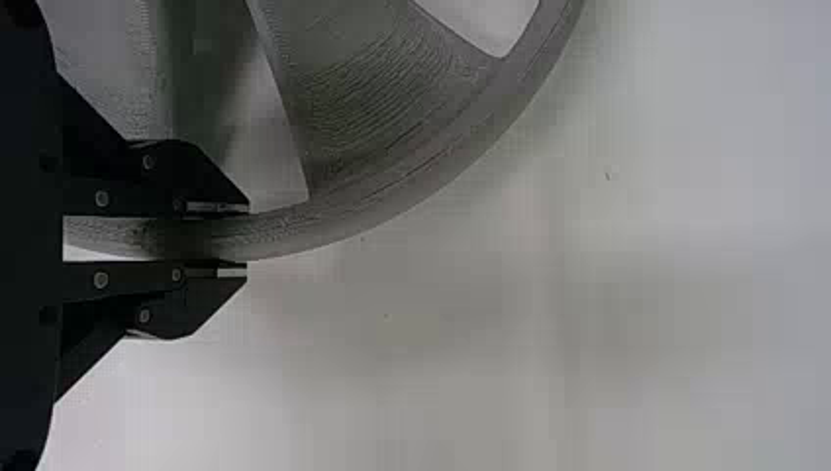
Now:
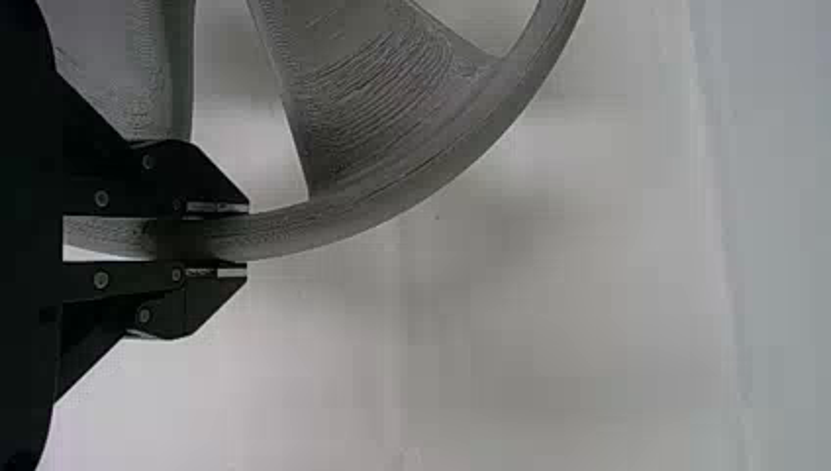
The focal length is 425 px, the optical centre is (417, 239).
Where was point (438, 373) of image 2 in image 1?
[612, 432]
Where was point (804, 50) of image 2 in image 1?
out of view
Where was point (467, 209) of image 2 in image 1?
[655, 157]
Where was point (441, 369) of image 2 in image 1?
[618, 426]
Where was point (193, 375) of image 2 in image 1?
[232, 442]
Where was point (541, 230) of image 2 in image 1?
[787, 187]
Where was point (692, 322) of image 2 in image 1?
out of view
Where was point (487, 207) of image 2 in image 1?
[689, 152]
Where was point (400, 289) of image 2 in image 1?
[547, 299]
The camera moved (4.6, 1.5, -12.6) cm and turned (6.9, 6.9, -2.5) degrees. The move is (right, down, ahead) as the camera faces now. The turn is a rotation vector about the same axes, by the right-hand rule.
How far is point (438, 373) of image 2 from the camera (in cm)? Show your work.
Same point in image 1: (612, 432)
Lens distortion: small
Corrected for the turn = (612, 432) rotated by (-6.9, -6.9, 2.5) degrees = (554, 494)
Disparity in y = 494 - 373 = 121 px
Pixels from centre = 494 - 239 = 255 px
Depth = (focal length * move down - pixels from centre * move ahead) / disparity = (425 * 1.5 - 255 * (-12.6)) / 121 = (637.5 - (-3213)) / 121 = 3850.5 / 121 = 31.8 cm
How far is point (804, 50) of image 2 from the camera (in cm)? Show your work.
Same point in image 1: out of view, so can't triangulate
Depth ≈ 40.9 cm
